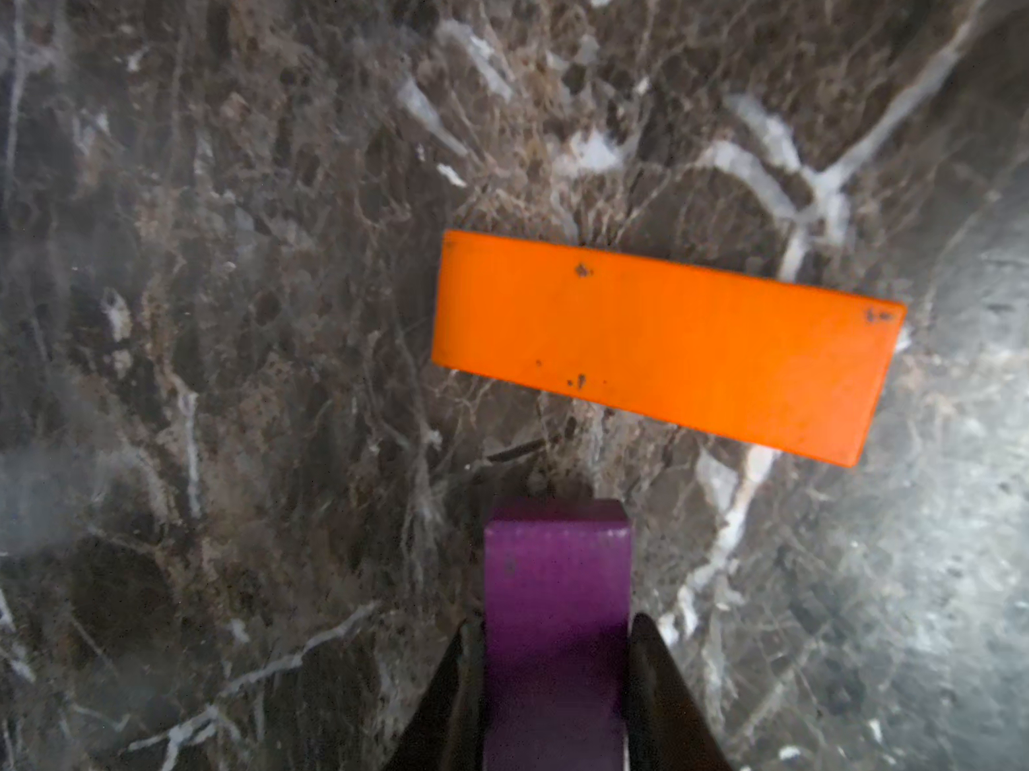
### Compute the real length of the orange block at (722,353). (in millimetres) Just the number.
87

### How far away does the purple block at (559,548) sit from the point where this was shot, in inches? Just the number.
3.3

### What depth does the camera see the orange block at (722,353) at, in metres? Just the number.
0.084

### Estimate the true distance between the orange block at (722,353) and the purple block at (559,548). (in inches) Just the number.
1.8

